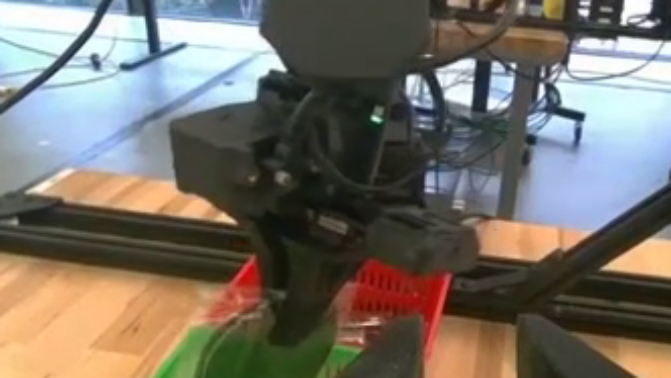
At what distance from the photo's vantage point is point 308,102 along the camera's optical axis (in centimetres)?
29.1

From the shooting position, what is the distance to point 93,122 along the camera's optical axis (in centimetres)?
347.0

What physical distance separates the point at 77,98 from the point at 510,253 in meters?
3.583

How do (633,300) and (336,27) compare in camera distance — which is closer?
(336,27)

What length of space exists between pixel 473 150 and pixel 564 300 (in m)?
2.291

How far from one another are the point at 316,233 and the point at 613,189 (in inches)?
106.42

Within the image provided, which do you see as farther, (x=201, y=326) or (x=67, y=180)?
(x=67, y=180)

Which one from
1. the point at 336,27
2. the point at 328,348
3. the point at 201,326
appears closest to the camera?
the point at 336,27

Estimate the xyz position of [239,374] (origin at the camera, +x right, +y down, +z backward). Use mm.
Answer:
(-57, 113, -401)

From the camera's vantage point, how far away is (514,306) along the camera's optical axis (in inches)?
20.57

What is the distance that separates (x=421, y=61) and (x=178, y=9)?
15.478 ft

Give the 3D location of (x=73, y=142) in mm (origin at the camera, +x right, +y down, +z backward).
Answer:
(-1192, -207, -3210)

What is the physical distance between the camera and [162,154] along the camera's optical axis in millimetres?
3080

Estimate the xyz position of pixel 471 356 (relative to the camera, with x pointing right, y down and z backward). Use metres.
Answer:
(0.105, 0.128, -0.485)

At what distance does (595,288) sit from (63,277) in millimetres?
461

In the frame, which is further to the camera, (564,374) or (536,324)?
(536,324)

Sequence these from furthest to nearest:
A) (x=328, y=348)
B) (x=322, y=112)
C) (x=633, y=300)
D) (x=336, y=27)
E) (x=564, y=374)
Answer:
(x=633, y=300), (x=328, y=348), (x=322, y=112), (x=336, y=27), (x=564, y=374)

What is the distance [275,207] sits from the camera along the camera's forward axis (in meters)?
0.341

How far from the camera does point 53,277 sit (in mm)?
597

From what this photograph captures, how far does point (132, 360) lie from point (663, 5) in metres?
1.710

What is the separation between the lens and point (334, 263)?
13.84 inches

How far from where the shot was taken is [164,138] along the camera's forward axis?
326.3 centimetres

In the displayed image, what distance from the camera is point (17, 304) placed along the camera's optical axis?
0.562 metres
